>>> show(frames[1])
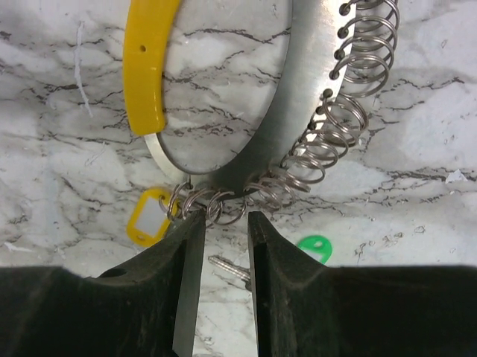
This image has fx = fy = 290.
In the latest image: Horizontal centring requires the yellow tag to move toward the right.
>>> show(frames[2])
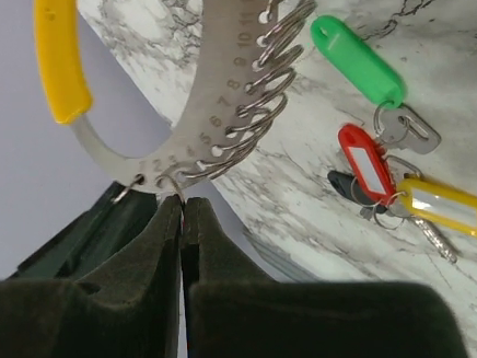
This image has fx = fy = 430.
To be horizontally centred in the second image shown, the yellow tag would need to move left.
